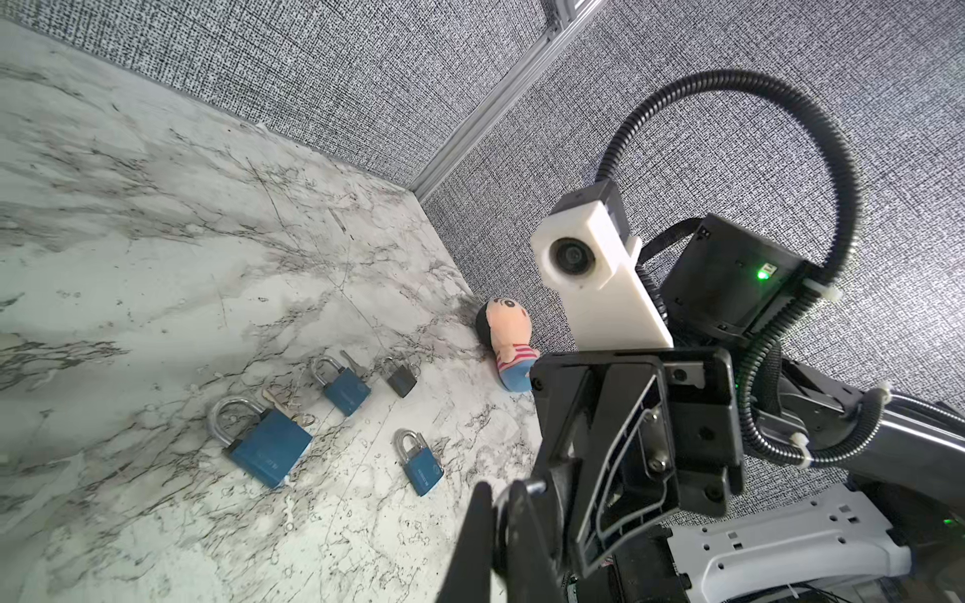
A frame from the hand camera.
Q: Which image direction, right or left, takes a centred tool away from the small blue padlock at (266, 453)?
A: right
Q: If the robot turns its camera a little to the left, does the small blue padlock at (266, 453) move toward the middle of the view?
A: yes
